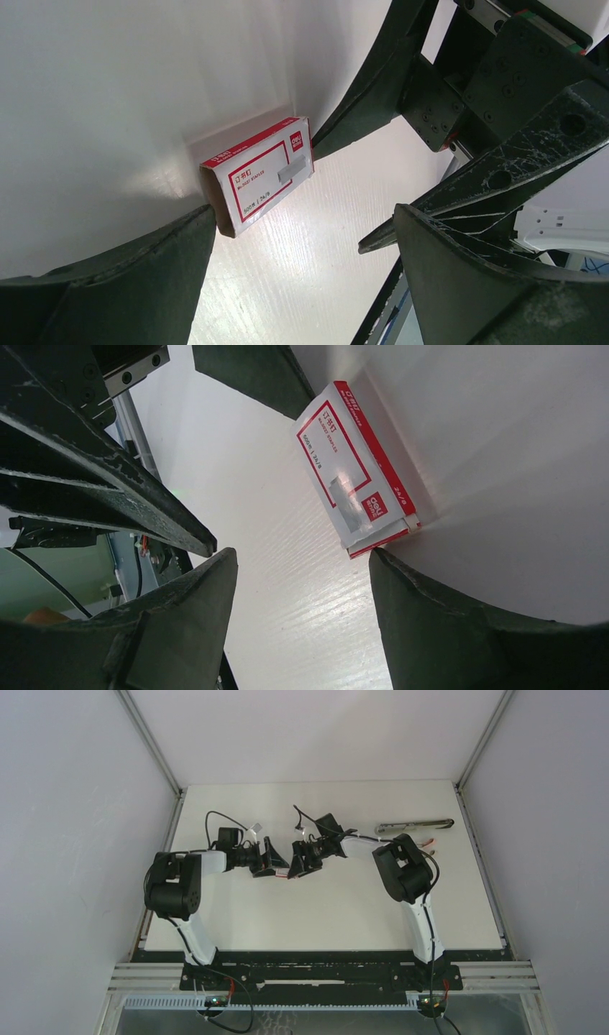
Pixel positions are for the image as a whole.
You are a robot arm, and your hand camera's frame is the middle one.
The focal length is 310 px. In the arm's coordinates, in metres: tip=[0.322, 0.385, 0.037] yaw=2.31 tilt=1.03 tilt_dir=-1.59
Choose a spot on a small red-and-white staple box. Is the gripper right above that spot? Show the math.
Small red-and-white staple box: at (355, 488)
Going straight down, the gripper lands at: (342, 541)
Gap right in the image ≈ 0.019 m
Gap up in the image ≈ 0.033 m
Image right, in the arm's axes = (cos(yaw), sin(yaw)) = (cos(2.31), sin(2.31)) = (-0.674, 0.739)
Image up, in the arm's axes = (-sin(yaw), cos(yaw)) = (-0.739, -0.674)
Move = gap right × image right + gap up × image up = 0.019 × (-0.674, 0.739) + 0.033 × (-0.739, -0.674) = (-0.037, -0.008) m
Goal = tip + move = (0.322, 0.385) + (-0.037, -0.008) = (0.285, 0.377) m
Length of the move = √((-0.037)² + (-0.008)²) = 0.038 m
Lined up (within 0.02 m)? 0.038 ≥ 0.02, so no
